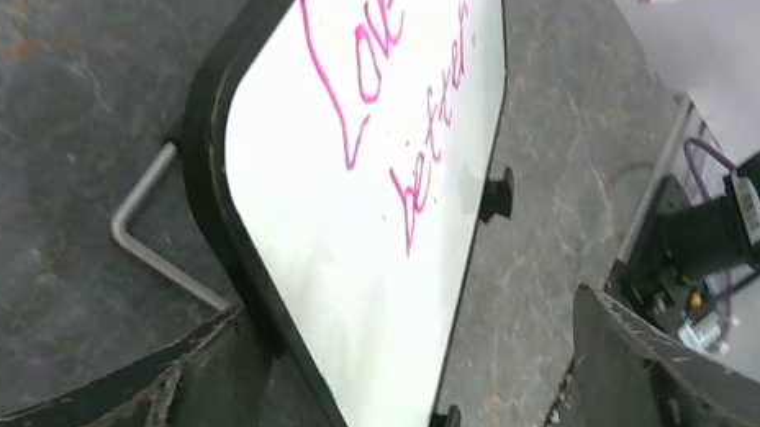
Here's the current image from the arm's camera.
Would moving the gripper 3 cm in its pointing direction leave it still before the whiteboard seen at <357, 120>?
yep
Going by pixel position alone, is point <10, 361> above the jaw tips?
nope
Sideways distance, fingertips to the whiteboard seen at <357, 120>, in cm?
1.6 cm to the left
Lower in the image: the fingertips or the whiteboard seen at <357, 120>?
the fingertips
